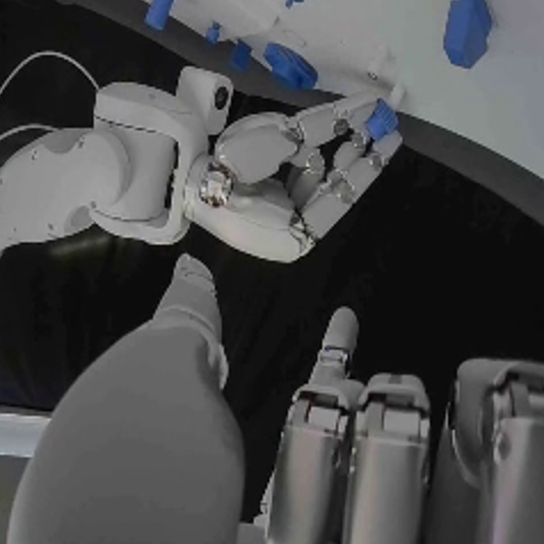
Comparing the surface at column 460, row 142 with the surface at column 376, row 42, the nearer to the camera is the surface at column 376, row 42.
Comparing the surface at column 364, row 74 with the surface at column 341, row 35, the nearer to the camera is the surface at column 341, row 35.
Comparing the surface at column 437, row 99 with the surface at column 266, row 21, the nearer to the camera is the surface at column 437, row 99.
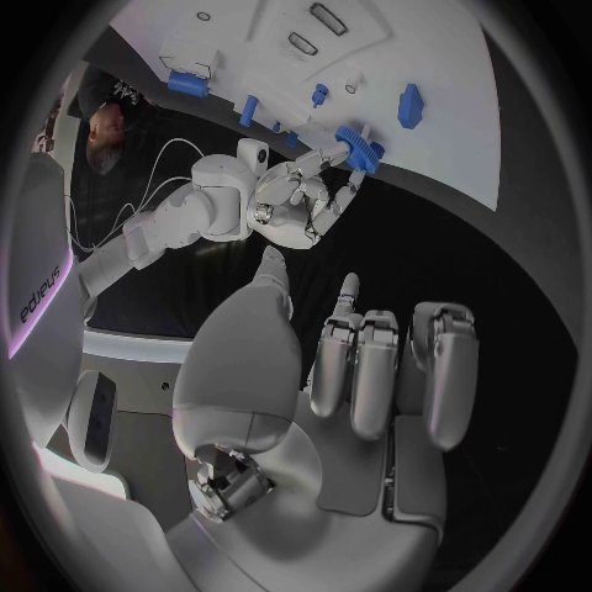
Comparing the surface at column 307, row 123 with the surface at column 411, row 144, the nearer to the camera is the surface at column 411, row 144.
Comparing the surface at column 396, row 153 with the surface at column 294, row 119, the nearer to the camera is the surface at column 396, row 153.
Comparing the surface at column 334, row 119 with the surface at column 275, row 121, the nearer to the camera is the surface at column 334, row 119.
